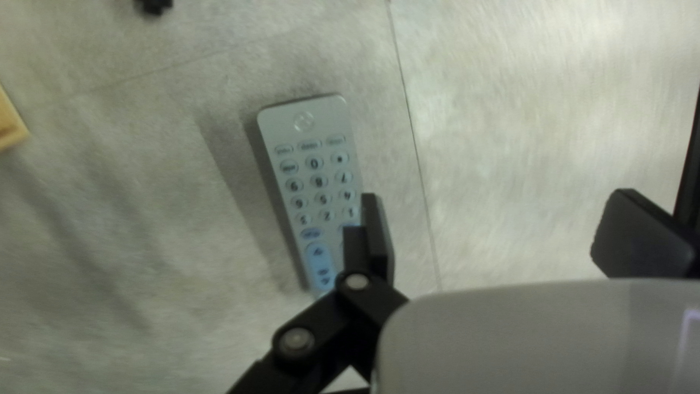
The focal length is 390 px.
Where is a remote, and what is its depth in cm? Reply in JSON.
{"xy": [304, 125], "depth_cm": 20.8}
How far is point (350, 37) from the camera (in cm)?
21.3
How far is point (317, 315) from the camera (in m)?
0.106
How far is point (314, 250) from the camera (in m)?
0.253
